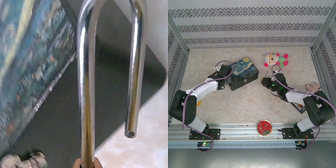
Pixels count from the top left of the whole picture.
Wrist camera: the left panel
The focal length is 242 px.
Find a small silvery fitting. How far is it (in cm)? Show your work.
Location: (23, 161)
Opposite edges: (0, 161), (46, 161)
Apparent size = 46 - 0 = 46 px
Physical size ≈ 4.0 cm
Depth = focal length · physical size / apparent size = 242 · 4.0 / 46 = 21.0 cm
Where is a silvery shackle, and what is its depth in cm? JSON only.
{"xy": [86, 68], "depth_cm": 7.4}
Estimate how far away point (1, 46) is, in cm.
24.3
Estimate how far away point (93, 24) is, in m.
0.070
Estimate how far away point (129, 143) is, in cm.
20.2
